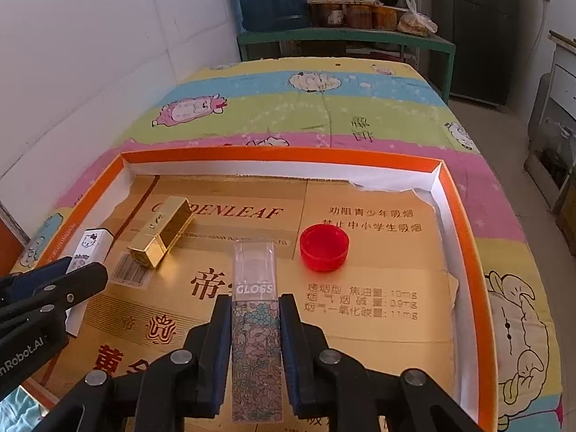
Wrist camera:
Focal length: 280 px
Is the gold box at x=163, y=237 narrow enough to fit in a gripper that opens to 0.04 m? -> Yes
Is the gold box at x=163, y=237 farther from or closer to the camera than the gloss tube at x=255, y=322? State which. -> Farther
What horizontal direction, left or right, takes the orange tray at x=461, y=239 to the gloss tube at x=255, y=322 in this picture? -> Left
